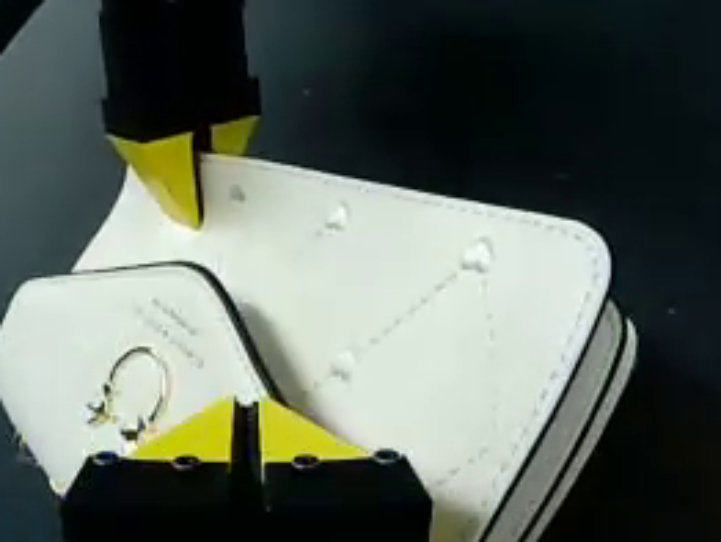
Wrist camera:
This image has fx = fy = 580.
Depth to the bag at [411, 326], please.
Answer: ~128 mm
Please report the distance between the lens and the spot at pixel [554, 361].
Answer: ~103 mm
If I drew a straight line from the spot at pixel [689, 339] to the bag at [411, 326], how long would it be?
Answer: ~84 mm
